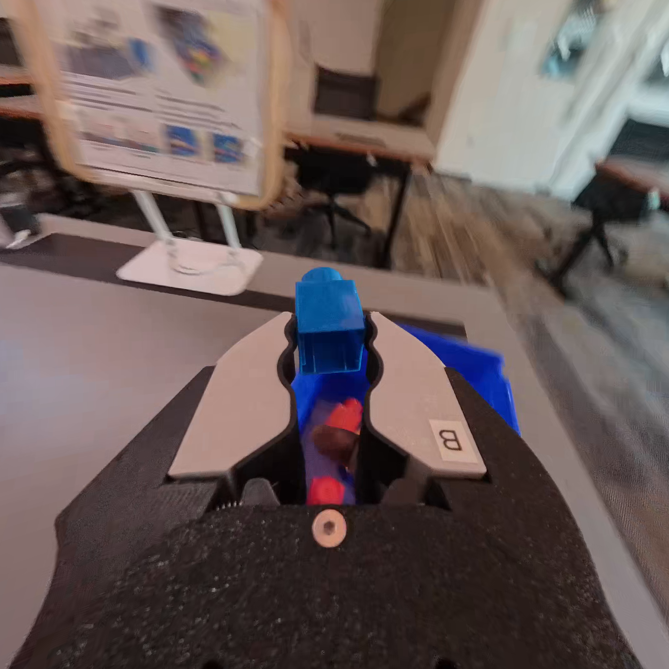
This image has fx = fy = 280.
Work out how far the surface at (406, 200) is from the camera's viewpoint. -> Its depth is about 315.1 centimetres.
How do the single blue block at (328, 325) and the blue bin at (470, 365) compare, which is closer to the camera? -> That would be the single blue block.
The white stand at (188, 264) nearer to the lens than the surface at (371, 79)? Write 1 for yes and 0 for no. -> 1
Could you estimate how far the surface at (57, 71) is from the camera? -> Approximately 37.6 centimetres.
